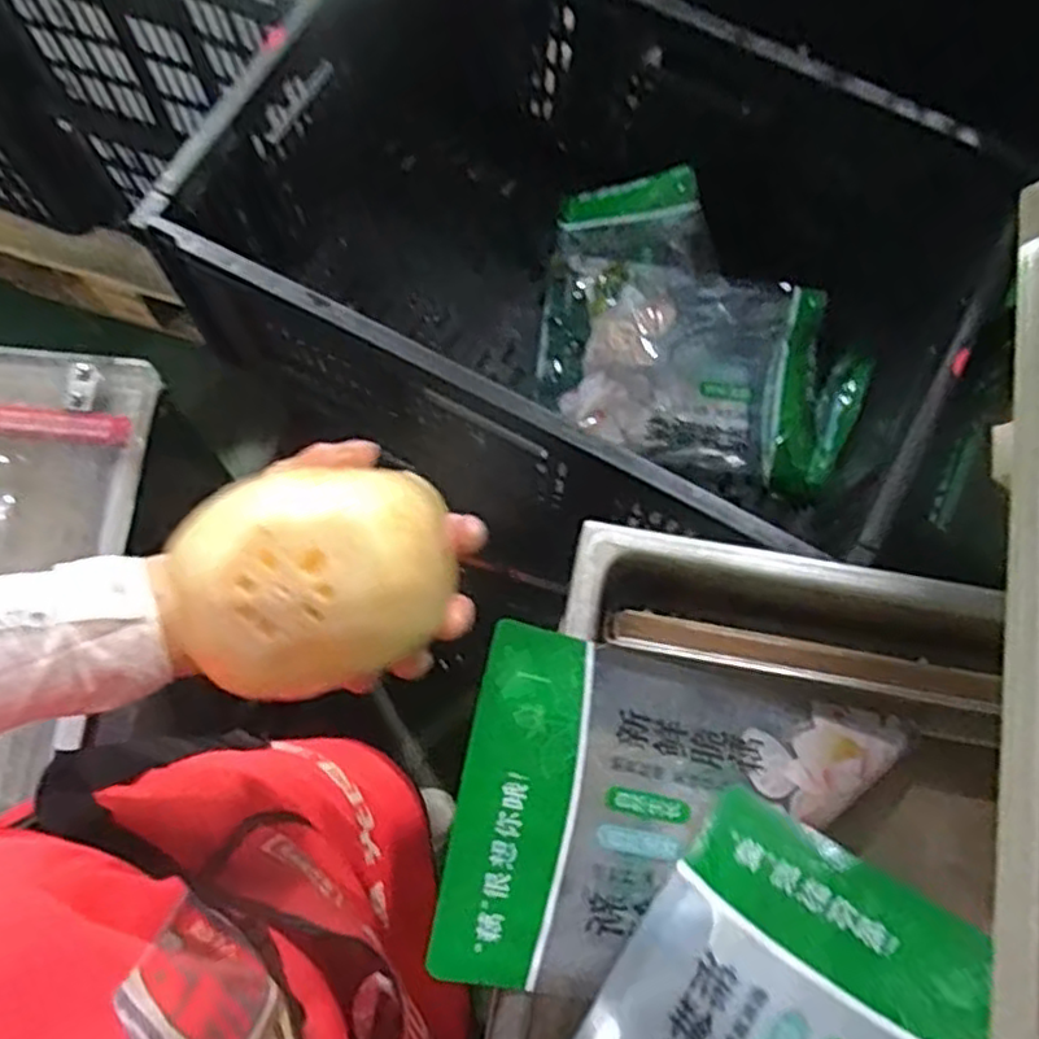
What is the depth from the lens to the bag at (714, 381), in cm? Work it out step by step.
Edge pixels: (583, 343), (860, 413)
Actual size across the line of sight ≈ 27.1 cm
Apparent size = √((860 - 583)² + (413 - 343)²) = 286 px
Focal length ≈ 820 px
Distance from the camera = focal length × actual size / apparent size = 820 × 27.1 / 286 = 77.7 cm
